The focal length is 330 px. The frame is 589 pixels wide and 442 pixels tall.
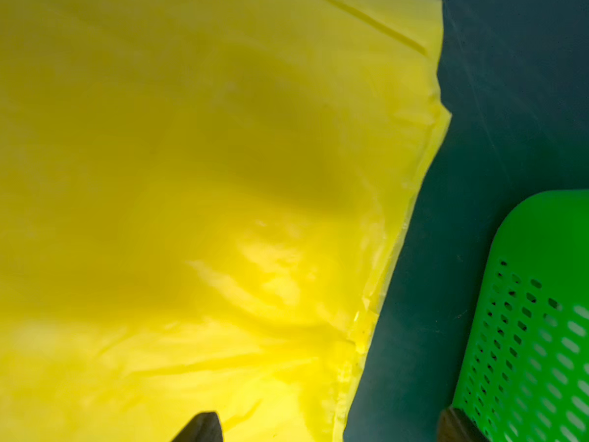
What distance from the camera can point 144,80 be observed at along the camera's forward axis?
117 millimetres

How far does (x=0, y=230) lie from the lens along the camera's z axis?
0.124 m

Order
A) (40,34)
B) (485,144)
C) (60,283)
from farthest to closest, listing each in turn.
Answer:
1. (485,144)
2. (60,283)
3. (40,34)

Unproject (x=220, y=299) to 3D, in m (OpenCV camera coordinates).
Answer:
(-0.031, 0.032, 0.151)

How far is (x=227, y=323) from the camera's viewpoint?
0.154m

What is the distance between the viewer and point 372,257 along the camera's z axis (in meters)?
0.162

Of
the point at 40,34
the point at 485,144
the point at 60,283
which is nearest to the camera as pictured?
the point at 40,34

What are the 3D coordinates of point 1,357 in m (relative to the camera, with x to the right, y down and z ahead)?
(-0.107, 0.047, 0.136)

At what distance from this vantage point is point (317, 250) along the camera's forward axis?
15.4cm

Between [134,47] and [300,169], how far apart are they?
2.71 inches

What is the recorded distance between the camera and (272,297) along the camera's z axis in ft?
0.511

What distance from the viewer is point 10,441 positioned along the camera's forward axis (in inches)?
5.75

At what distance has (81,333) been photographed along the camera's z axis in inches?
5.57

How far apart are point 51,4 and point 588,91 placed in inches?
9.37

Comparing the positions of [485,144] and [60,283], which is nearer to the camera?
[60,283]

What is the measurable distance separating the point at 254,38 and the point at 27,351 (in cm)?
13.9

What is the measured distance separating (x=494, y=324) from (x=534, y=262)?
0.042 meters

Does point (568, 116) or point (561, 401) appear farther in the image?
point (568, 116)

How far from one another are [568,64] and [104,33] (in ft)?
0.672

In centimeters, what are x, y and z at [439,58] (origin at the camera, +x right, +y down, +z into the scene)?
(6.4, -6.7, 13.6)

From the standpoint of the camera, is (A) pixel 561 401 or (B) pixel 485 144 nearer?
(A) pixel 561 401

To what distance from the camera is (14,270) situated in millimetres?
129

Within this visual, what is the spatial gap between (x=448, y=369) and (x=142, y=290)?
0.599ft
